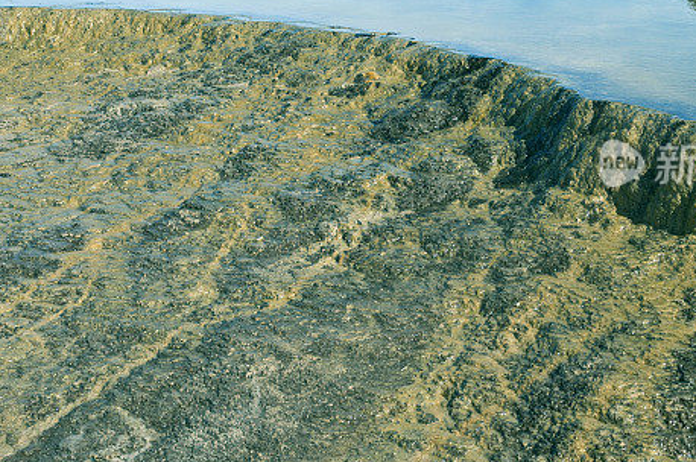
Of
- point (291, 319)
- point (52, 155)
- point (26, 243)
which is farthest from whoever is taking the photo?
point (52, 155)

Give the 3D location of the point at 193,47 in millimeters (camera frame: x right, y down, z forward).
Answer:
(-1611, -1912, 9049)

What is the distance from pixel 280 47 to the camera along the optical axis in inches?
334

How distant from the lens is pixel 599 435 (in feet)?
13.1

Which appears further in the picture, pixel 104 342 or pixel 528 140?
pixel 528 140

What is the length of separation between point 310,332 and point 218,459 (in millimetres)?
1041

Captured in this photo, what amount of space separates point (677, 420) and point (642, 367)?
37cm

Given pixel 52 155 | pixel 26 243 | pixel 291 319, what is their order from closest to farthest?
pixel 291 319, pixel 26 243, pixel 52 155

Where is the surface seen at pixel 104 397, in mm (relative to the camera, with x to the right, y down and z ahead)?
(-1182, 802, 4315)

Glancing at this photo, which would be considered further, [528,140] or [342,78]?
[342,78]

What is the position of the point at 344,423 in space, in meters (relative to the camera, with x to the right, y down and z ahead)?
(-0.02, 0.88, 4.13)

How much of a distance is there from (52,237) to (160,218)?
718mm

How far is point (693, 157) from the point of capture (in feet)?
17.4

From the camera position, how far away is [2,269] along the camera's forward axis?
5472mm

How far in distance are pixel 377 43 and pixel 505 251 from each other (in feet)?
10.7

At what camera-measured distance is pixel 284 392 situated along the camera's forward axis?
4341 mm

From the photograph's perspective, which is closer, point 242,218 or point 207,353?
point 207,353

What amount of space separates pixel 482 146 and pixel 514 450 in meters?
3.07

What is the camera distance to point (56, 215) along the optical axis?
613 cm

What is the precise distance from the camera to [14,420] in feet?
13.6

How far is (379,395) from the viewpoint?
4.30 meters

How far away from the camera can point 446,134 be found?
270 inches

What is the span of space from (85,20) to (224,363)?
6.62 metres
